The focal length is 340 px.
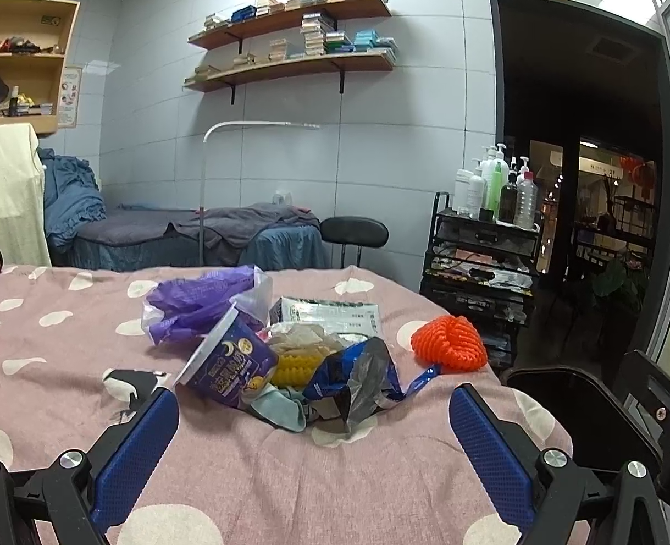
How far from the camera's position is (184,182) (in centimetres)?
202.7

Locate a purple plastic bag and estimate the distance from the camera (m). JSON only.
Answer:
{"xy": [198, 303], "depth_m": 0.351}

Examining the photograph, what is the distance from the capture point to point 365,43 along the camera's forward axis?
1.24 meters

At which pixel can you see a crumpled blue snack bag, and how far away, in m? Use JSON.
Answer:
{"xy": [358, 375], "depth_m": 0.255}

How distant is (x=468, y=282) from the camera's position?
0.85m

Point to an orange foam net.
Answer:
[448,345]

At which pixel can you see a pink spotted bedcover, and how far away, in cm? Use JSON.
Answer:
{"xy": [259, 501], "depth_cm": 16.1}

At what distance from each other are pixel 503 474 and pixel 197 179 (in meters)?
2.22

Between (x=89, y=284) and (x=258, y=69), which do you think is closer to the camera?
(x=89, y=284)

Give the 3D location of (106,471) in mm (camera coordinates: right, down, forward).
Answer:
(-55, 48, 57)

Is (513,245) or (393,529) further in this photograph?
(513,245)

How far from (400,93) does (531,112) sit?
3251 millimetres

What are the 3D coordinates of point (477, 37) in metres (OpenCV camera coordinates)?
(0.668, -1.086, 1.177)

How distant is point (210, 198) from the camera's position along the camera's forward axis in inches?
77.30

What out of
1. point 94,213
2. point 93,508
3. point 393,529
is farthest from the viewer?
point 94,213

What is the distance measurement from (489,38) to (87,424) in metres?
1.79

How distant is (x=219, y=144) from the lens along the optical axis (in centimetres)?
185.9

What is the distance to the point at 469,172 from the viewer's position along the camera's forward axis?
1.09m

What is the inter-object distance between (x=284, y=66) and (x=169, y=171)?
1.15m

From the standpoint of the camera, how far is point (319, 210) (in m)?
1.69

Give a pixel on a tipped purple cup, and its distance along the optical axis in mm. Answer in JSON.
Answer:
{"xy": [231, 364], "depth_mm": 247}

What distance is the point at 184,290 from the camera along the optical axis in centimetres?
35.1
